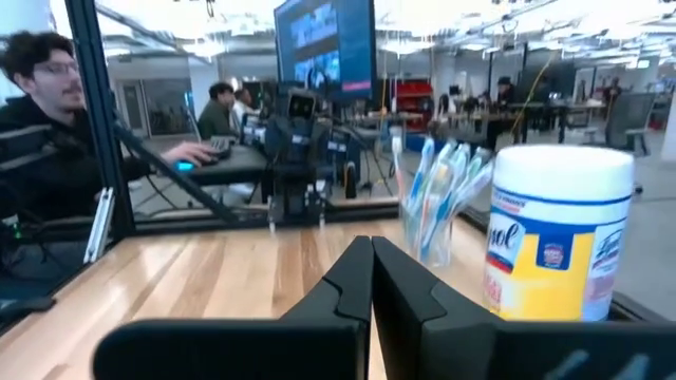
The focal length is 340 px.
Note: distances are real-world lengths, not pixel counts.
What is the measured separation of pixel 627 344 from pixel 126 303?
0.564 meters

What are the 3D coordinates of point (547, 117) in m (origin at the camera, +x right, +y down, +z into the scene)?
(2.929, -1.030, 4.760)

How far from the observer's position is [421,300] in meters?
0.065

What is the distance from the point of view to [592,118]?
4689 mm

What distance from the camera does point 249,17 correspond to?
14.552 feet

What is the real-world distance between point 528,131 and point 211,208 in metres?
5.155

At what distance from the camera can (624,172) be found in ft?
0.877

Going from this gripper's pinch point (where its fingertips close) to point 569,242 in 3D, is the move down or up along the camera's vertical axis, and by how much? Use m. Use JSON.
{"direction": "down", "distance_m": 0.023}

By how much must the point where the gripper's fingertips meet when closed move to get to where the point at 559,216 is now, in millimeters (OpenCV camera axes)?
(169, 2, 167)

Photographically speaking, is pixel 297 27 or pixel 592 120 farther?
pixel 592 120

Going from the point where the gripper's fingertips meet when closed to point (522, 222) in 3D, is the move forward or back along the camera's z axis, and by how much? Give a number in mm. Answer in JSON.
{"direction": "forward", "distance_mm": 187}

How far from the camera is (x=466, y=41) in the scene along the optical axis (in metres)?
5.106

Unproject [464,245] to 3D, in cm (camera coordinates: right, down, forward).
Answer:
(23.4, 10.1, 63.6)

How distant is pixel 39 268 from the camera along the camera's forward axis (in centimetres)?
65.9

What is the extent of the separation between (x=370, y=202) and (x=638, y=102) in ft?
15.471

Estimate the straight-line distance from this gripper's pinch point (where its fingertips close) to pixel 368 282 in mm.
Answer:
36

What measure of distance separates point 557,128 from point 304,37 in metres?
4.675

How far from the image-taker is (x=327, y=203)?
817 mm

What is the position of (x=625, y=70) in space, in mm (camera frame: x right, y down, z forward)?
(3945, -1662, 4659)

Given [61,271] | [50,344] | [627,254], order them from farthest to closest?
[627,254] → [61,271] → [50,344]

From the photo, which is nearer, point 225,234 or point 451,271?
point 451,271

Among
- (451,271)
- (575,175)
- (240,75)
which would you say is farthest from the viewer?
(240,75)

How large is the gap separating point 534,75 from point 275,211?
5.202 metres

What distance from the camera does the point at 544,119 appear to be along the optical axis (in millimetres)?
4776

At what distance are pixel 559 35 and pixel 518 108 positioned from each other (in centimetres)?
123.1

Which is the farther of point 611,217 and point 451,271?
point 451,271

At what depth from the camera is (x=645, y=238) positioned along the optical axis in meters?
2.891
